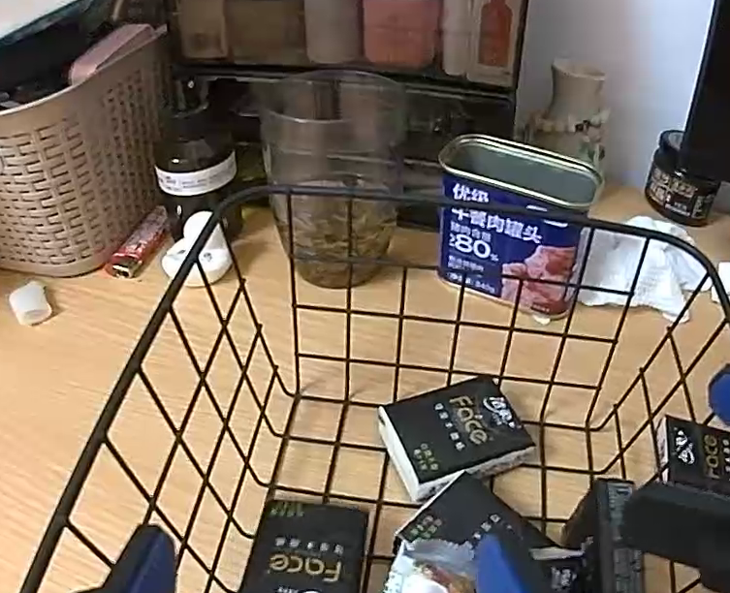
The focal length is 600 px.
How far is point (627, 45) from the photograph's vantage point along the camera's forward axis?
43.5 centimetres

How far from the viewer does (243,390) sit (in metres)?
0.319

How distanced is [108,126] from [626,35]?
404 millimetres

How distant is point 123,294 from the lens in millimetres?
380

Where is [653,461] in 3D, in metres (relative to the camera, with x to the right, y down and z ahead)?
(0.158, 0.084, 0.286)

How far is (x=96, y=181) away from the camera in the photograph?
36.1 cm

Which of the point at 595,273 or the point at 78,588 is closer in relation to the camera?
the point at 78,588

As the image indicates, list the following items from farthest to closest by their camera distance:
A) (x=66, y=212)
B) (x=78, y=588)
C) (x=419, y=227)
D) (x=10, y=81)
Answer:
(x=419, y=227)
(x=66, y=212)
(x=10, y=81)
(x=78, y=588)

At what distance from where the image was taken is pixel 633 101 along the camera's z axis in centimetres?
46.2

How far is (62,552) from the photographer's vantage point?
0.240m

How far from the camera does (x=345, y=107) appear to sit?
35.1cm

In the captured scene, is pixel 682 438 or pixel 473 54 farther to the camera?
pixel 473 54

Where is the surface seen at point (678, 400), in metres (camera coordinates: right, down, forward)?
(0.189, 0.056, 0.319)

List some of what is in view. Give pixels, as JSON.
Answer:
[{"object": "wire basket", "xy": [175, 342]}]

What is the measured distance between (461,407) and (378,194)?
0.108 meters

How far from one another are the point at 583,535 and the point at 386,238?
0.733 feet

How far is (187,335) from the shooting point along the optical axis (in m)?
0.351

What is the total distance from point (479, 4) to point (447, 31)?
0.090ft
